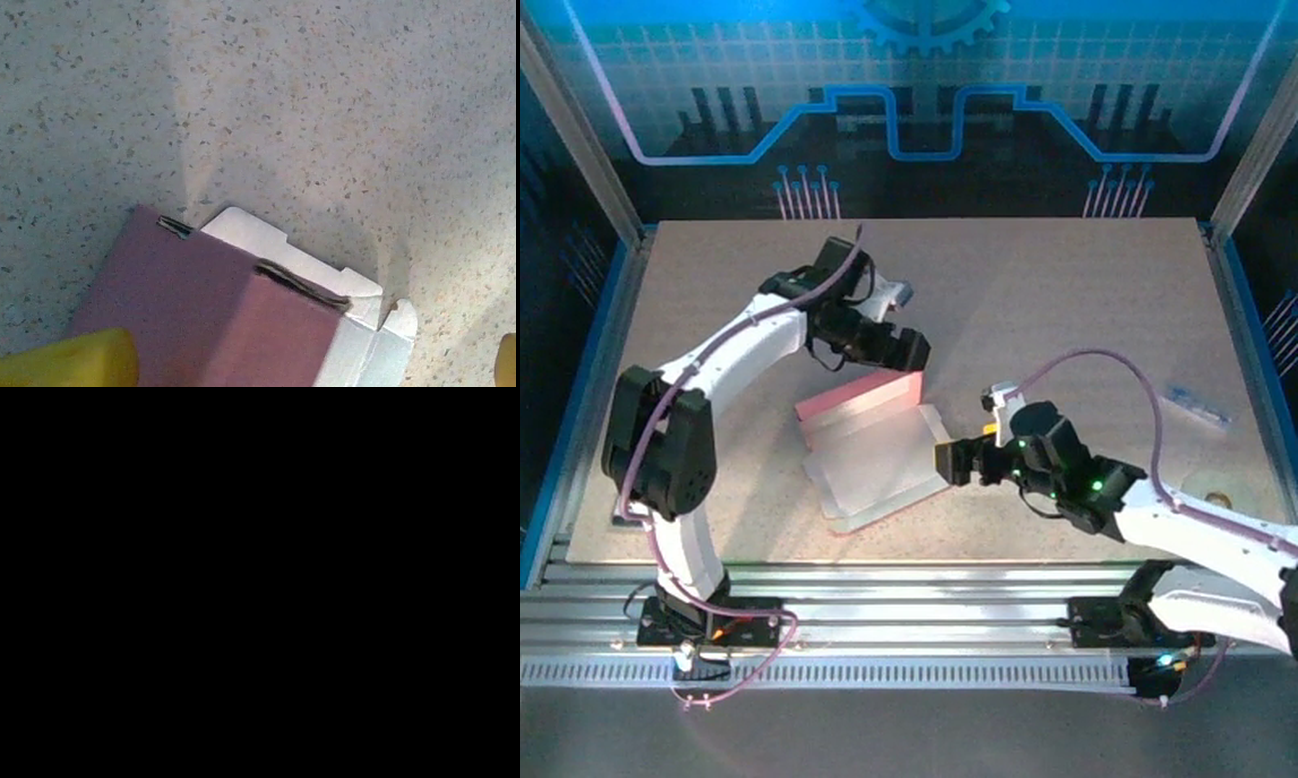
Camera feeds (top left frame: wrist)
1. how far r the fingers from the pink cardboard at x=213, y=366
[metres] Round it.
0.02 meters.
